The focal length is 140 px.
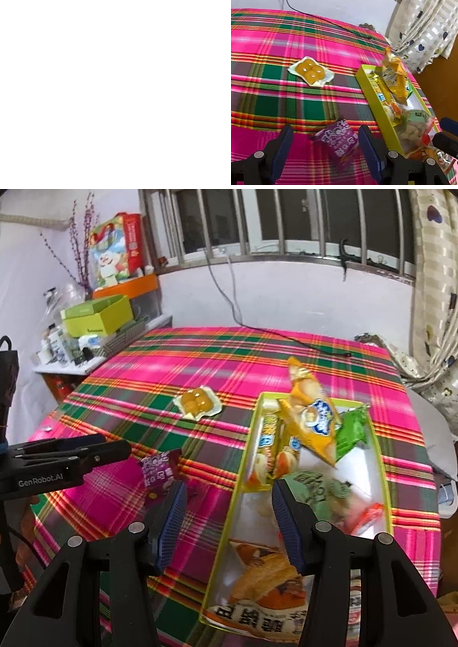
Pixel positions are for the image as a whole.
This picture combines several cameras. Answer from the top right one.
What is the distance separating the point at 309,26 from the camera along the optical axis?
0.40 m

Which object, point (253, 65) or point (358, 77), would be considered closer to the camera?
point (253, 65)

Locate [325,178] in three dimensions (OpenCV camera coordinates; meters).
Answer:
(-0.021, 0.113, 0.154)

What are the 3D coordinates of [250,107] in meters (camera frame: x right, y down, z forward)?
(-0.140, 0.023, 0.168)

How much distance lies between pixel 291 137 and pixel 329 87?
16.4 cm

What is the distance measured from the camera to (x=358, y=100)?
0.27 metres

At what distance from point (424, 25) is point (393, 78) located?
0.72m

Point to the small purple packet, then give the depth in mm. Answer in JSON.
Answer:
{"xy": [341, 143], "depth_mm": 163}

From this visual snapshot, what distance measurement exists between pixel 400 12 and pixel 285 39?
0.70m

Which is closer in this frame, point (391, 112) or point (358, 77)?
point (391, 112)

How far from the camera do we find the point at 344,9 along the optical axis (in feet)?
2.22

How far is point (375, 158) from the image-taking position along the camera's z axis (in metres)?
0.08

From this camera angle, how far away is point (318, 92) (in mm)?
242

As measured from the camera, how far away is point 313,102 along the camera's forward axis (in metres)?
0.22

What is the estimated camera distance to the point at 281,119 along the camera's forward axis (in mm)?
182

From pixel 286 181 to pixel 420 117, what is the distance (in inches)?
9.19

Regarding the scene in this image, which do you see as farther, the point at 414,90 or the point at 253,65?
the point at 414,90

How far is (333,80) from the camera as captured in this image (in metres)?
0.28

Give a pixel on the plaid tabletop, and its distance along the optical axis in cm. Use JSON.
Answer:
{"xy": [236, 67], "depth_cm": 19.7}
